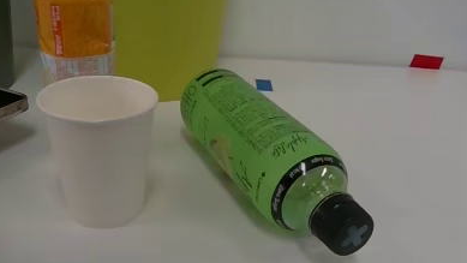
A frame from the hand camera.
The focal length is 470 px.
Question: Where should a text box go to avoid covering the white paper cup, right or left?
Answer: Right.

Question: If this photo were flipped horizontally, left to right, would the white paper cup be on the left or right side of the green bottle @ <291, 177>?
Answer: Right.

